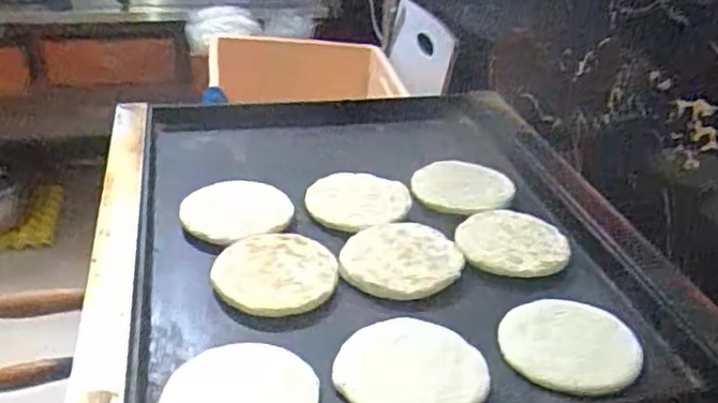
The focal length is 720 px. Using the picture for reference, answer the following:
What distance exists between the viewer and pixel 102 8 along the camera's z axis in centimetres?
173.1

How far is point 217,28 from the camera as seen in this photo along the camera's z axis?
67.23 inches

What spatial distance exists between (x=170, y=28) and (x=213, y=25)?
10.3 cm

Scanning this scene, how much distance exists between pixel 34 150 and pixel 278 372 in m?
1.755

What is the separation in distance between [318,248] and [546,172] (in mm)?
362

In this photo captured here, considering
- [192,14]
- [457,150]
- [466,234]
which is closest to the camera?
[466,234]

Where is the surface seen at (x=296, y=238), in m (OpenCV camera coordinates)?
(-0.068, 0.040, 0.776)

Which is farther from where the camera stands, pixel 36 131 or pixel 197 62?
pixel 36 131

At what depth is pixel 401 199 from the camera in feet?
2.838

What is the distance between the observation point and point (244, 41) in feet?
5.261

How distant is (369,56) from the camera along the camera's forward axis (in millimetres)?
1553

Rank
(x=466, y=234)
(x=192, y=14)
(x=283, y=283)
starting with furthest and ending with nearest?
(x=192, y=14) > (x=466, y=234) > (x=283, y=283)

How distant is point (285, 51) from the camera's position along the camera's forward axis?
65.14 inches

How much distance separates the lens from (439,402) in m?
0.591

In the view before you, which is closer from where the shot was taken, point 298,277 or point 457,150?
point 298,277

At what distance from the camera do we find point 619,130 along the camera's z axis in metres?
0.844

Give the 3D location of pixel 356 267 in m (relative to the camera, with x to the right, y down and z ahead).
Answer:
(-0.003, 0.068, 0.736)

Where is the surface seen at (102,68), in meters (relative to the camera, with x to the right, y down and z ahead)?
(-0.666, -0.346, 1.856)

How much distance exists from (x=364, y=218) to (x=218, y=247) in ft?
0.562

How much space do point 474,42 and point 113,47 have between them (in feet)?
2.932

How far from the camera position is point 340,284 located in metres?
0.717

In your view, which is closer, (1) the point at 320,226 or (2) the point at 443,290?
(2) the point at 443,290

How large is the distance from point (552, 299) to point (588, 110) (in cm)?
30.4
